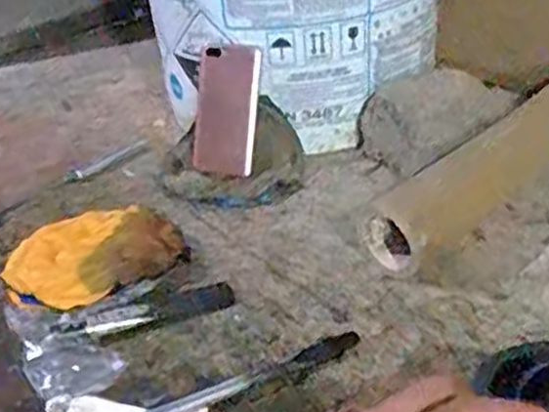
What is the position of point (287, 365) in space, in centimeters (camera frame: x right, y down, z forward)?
(1.0, 12.1, 58.1)

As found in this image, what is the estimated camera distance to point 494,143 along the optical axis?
770 millimetres

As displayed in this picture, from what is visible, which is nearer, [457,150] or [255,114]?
[457,150]

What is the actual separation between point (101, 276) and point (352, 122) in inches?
13.67

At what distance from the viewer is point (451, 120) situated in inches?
30.10

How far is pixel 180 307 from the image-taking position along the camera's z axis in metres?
0.65

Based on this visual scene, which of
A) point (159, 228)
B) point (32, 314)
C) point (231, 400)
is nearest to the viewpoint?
point (231, 400)

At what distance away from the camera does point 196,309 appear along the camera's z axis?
2.120 feet

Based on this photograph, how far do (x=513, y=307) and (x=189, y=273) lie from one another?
27.7 centimetres

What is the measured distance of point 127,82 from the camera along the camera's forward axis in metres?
1.12

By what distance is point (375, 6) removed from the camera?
2.639 feet

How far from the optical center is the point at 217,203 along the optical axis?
797 millimetres

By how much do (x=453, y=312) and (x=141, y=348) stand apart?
25.6 cm

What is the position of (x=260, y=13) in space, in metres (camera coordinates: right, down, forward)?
(-0.015, -0.201, 0.791)

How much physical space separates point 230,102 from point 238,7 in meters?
0.10

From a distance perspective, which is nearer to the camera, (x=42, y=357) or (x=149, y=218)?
(x=42, y=357)

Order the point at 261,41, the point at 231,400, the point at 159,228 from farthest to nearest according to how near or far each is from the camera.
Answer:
1. the point at 261,41
2. the point at 159,228
3. the point at 231,400

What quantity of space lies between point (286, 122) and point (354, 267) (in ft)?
0.74

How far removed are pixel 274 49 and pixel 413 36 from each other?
16.4 centimetres

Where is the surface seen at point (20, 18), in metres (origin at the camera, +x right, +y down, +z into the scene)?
(-0.421, -0.311, 1.239)

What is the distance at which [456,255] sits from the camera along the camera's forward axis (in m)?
0.69

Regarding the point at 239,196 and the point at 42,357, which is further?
the point at 239,196

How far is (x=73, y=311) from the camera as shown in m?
0.64
